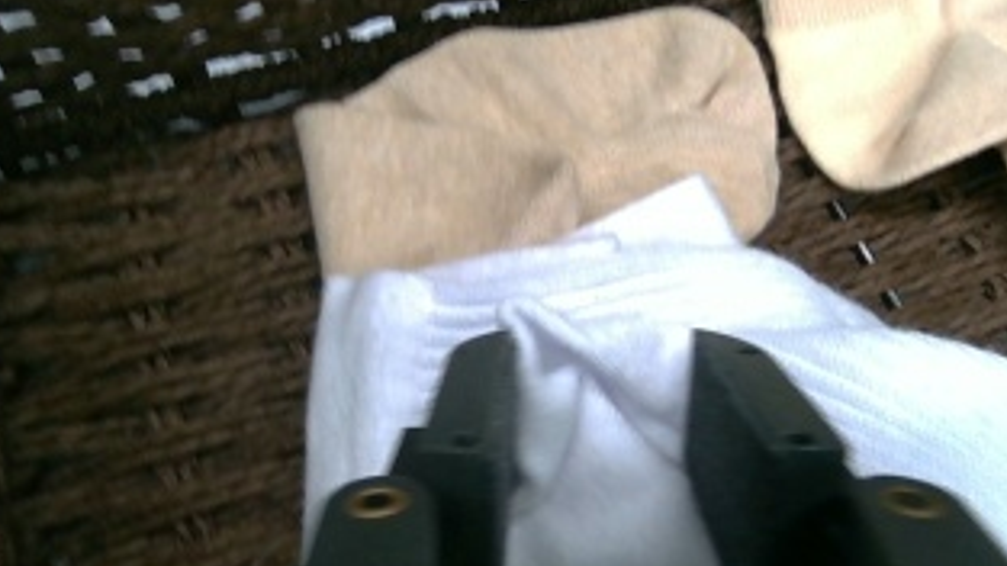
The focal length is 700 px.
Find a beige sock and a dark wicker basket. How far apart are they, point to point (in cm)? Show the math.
Beige sock: at (532, 123), depth ≈ 15.2 cm
Dark wicker basket: at (82, 258), depth ≈ 14.8 cm
Offset across the image ≈ 10.1 cm
Depth offset = 15.2 - 14.8 = 0.4 cm
Straight-line distance = sqrt(offset across the image^2 + depth offset^2) = sqrt(10.1^2 + 0.4^2) = 10.1 cm
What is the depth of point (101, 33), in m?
0.137
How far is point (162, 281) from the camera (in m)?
0.148
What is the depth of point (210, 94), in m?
0.158
